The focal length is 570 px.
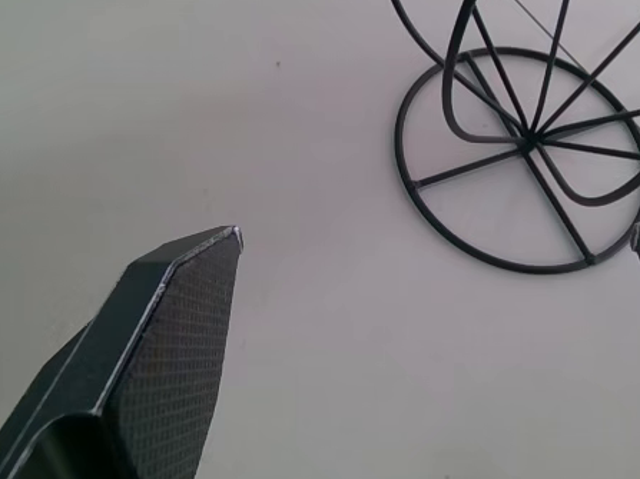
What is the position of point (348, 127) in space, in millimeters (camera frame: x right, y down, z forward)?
(13, -50, 250)

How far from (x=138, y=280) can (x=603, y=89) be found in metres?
0.269

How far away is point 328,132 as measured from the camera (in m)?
0.249

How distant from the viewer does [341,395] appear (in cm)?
19.8

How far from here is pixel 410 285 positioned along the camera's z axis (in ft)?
0.723

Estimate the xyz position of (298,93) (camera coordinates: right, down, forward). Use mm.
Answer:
(-10, -67, 257)

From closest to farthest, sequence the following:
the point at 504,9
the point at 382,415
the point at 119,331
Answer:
the point at 119,331, the point at 382,415, the point at 504,9

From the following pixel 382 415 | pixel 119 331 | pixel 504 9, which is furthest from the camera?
pixel 504 9

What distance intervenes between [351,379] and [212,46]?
0.167 metres

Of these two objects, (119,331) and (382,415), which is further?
(382,415)

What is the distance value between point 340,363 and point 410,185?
0.083 meters

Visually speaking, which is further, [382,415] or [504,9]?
[504,9]

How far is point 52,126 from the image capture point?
243mm

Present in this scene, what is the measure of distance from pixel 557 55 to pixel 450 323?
6.31 inches

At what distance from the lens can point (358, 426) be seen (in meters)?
0.194

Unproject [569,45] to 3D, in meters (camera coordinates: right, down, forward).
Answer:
(0.130, -0.102, 0.282)

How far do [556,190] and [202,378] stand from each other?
207mm

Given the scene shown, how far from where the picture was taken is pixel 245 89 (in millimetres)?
257

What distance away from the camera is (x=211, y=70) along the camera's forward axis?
0.260 meters

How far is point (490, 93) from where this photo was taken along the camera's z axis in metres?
0.264

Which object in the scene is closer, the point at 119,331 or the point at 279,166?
the point at 119,331

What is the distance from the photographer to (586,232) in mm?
238

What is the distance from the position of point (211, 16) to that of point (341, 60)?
0.069m
